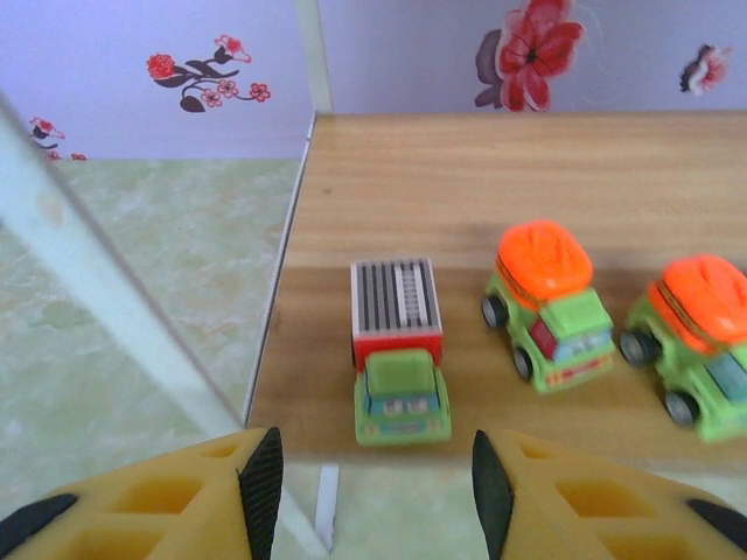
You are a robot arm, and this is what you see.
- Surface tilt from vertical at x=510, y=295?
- around 0°
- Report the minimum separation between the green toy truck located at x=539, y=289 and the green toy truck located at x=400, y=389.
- around 0.024 m
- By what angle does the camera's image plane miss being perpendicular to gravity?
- around 39°
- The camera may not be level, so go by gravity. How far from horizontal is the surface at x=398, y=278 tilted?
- around 0°
